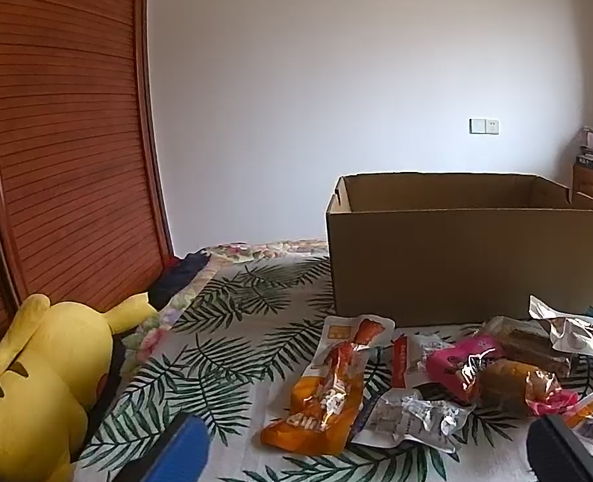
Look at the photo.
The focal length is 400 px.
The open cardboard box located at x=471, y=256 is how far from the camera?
About 35.5 cm from the camera.
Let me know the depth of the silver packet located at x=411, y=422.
The silver packet located at x=411, y=422 sits about 23.9 cm away.
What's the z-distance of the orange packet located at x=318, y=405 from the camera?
It's roughly 26.9 cm from the lens.
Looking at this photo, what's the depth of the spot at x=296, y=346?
Approximately 38.5 cm.
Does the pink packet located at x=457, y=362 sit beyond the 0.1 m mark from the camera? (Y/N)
Y.
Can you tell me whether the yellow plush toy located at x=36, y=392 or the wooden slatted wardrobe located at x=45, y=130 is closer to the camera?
It looks like the yellow plush toy is nearer.
